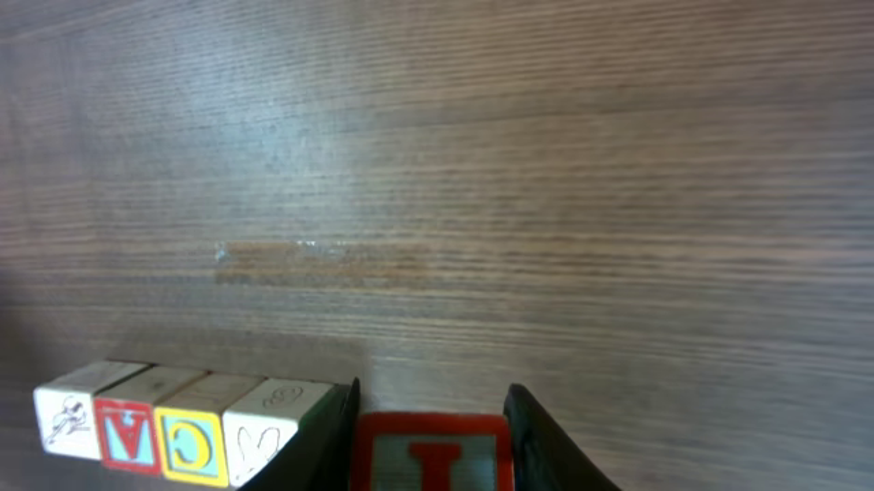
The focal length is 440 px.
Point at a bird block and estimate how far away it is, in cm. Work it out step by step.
Pixel: (429, 452)
Endpoints: (354, 452), (510, 452)
Apparent span = 510 - 354 = 156 px
Physical span ~ 2.7 cm
Depth = focal length * physical span / apparent span = 440 * 2.7 / 156 = 7.6 cm
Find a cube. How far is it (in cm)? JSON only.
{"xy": [62, 396], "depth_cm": 17.3}
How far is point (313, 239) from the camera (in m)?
0.168
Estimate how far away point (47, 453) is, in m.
0.222
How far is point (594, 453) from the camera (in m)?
0.152
